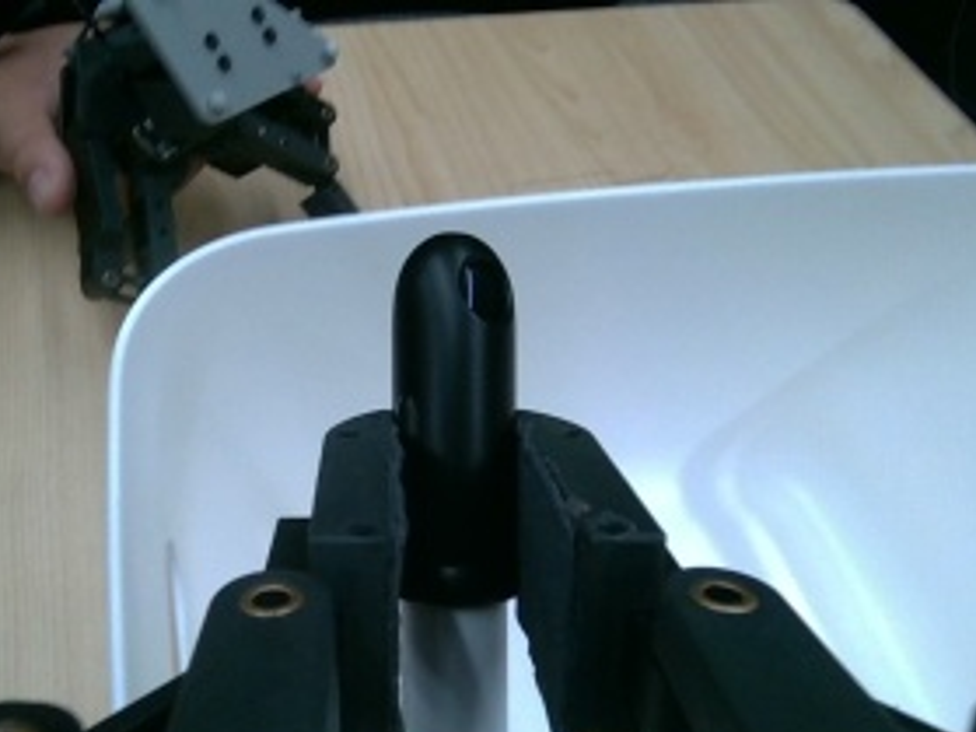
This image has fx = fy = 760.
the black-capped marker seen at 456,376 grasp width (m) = 0.016
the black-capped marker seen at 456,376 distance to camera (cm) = 9.7
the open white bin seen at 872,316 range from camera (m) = 0.240
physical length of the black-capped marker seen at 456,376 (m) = 0.048
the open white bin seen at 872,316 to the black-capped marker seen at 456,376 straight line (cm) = 20.5
